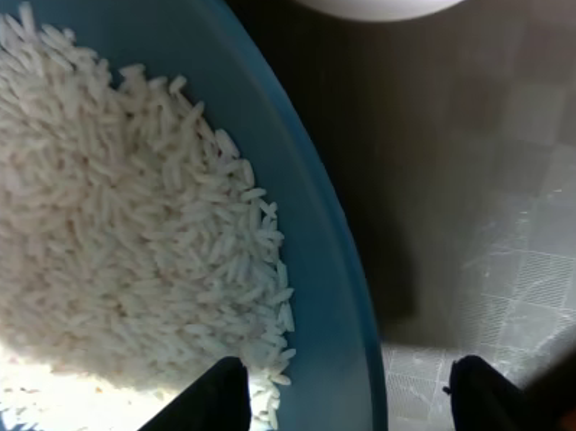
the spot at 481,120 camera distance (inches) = 3.9
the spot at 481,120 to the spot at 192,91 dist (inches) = 2.4
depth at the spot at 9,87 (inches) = 4.3
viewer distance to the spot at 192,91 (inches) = 3.9
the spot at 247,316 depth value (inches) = 4.3
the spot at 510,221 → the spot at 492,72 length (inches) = 1.3
